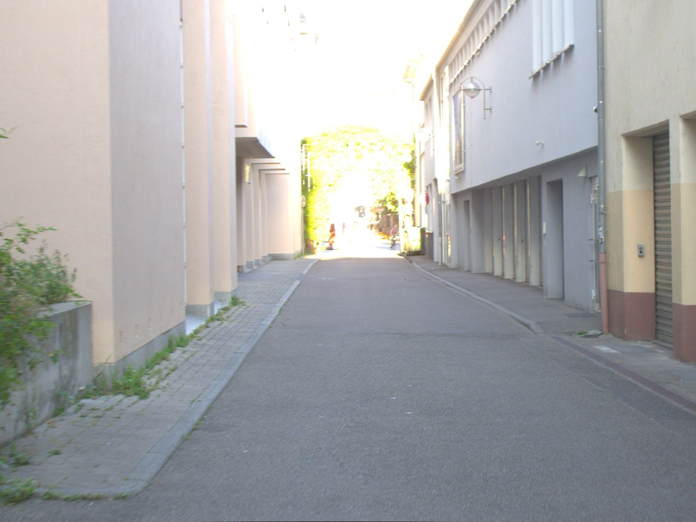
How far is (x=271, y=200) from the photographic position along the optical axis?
56.0 metres

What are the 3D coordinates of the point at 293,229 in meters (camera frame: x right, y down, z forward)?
(-2.40, -1.36, 65.51)

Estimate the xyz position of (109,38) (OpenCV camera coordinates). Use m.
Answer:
(-2.10, -1.95, 13.09)

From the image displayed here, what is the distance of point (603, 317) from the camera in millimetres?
23379

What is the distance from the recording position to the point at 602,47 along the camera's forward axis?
920 inches

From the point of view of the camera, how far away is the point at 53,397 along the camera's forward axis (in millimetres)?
10981

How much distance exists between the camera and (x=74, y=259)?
43.0 ft

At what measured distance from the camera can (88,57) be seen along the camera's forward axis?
514 inches

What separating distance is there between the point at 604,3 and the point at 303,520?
16.8m

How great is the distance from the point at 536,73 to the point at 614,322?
36.3 ft

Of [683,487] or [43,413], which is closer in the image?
[683,487]

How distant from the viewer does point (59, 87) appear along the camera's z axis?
42.8ft

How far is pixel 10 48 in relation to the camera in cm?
1307

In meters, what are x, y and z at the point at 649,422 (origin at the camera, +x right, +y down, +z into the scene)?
(2.47, 1.31, 12.27)

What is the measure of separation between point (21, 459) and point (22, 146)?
15.1 feet

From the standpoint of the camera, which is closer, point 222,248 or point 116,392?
point 116,392

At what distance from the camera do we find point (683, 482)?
9.33 meters

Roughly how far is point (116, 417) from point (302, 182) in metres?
54.3

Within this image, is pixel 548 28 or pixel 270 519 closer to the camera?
pixel 270 519

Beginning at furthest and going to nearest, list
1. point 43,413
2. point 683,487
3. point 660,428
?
point 660,428 > point 43,413 > point 683,487

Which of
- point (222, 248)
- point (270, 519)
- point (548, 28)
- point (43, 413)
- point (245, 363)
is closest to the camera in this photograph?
point (270, 519)

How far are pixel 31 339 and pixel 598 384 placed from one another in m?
6.98

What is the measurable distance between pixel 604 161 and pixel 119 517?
1767cm
